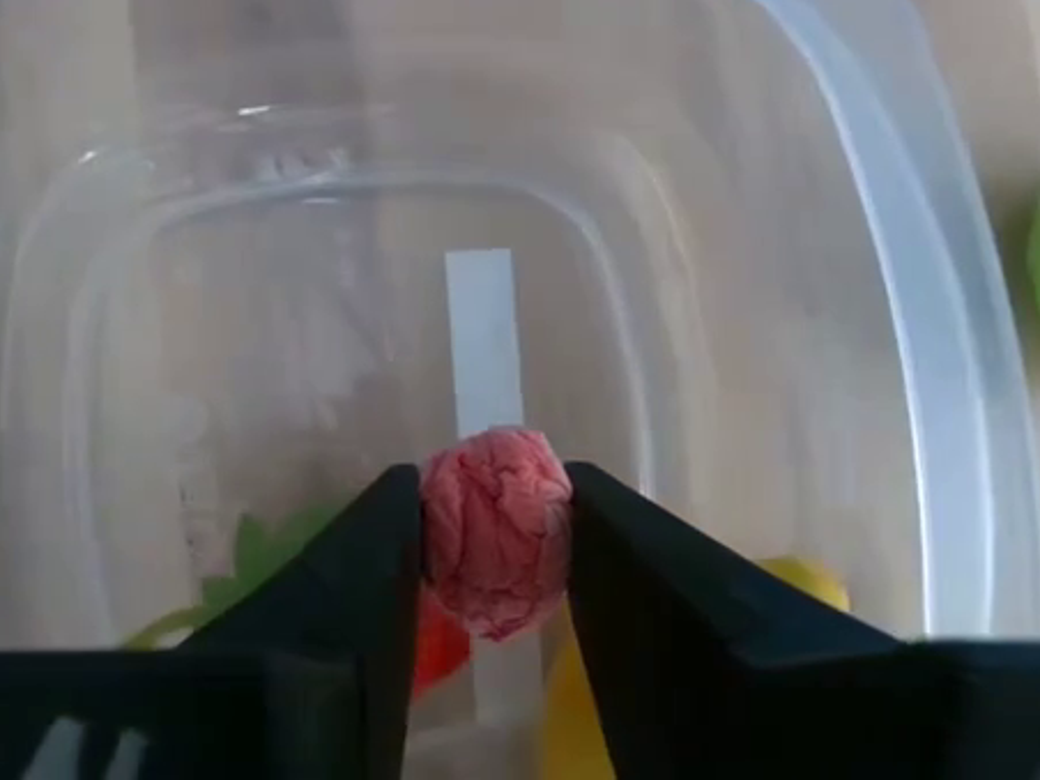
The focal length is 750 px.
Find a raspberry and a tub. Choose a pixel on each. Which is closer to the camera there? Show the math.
Raspberry: at (498, 525), depth ≈ 9.7 cm
Tub: at (967, 413), depth ≈ 14.5 cm
Compare the depths: 9.7 < 14.5
Closer to the camera: raspberry
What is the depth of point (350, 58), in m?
0.15
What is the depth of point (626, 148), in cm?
14.7
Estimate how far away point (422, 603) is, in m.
0.10
